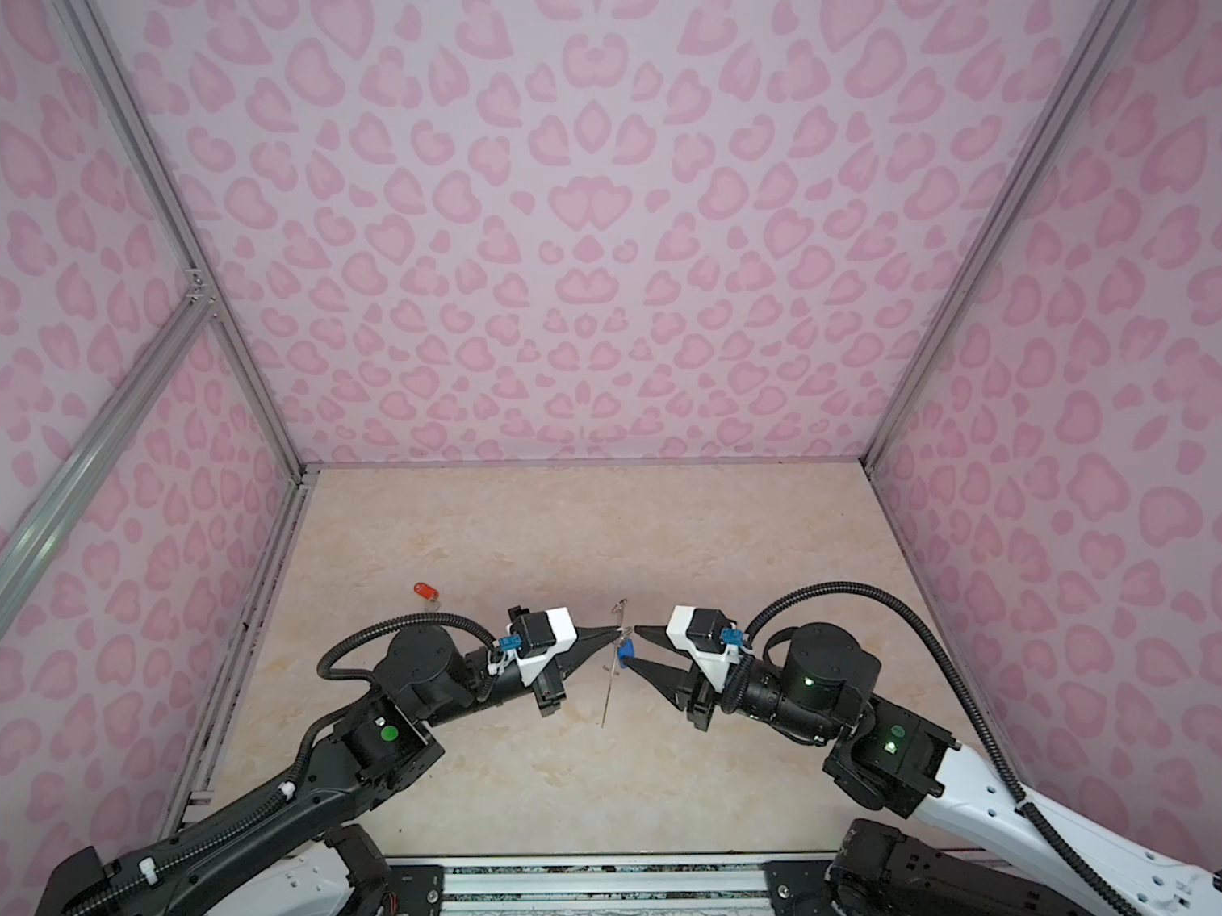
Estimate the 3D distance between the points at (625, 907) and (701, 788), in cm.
18.2
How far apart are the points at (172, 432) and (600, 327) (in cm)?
69.1
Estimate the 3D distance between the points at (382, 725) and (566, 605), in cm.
50.5
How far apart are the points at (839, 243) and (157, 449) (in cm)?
105.7
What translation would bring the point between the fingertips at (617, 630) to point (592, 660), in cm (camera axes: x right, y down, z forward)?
-2.5, 3.3, 1.1
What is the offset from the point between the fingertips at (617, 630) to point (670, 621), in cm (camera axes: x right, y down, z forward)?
4.1, -2.0, -6.2
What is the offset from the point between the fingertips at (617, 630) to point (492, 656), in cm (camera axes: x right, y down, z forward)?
-11.7, 0.2, -10.3
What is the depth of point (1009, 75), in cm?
76.0
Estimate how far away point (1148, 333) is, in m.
0.698
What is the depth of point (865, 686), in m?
0.483
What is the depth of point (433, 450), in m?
1.247
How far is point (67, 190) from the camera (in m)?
0.703
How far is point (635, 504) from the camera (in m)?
1.169
